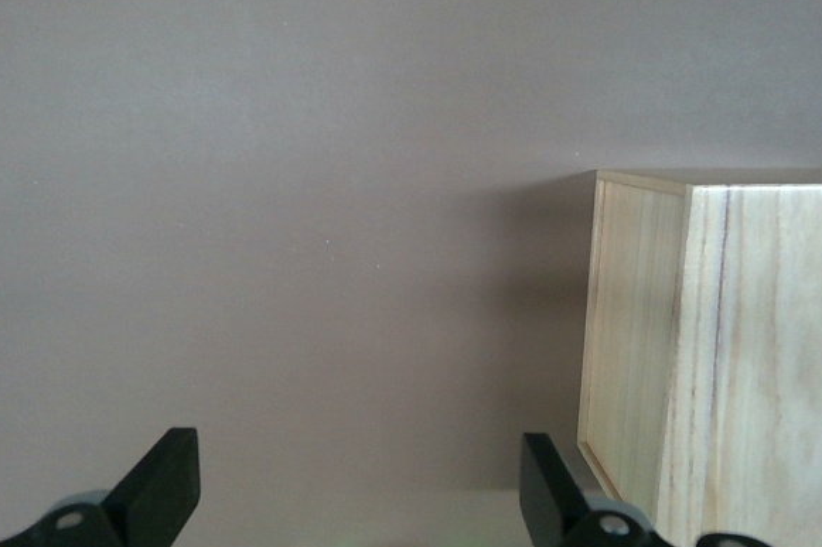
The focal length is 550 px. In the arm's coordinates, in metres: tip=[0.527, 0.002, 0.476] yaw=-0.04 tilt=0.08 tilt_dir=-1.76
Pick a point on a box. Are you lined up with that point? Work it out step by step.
Box: at (730, 365)
Spot straight below the gripper: (391, 241)
Offset right in the image ≈ 0.278 m
Offset up in the image ≈ -0.078 m
Image right, in the arm's axes = (cos(yaw), sin(yaw)) = (cos(-0.04), sin(-0.04)) = (0.999, -0.040)
Image up, in the arm's axes = (-sin(yaw), cos(yaw)) = (0.040, 0.999)
Move = offset right × image right + offset up × image up = 0.278 × (0.999, -0.040) + (-0.078) × (0.040, 0.999) = (0.275, -0.089) m
Target = tip + move = (0.527, 0.002) + (0.275, -0.089) = (0.802, -0.087) m
Distance to move = √(0.275² + (-0.089)²) = 0.289 m
Lined up (within 0.02 m)? 0.289 ≥ 0.02, so no
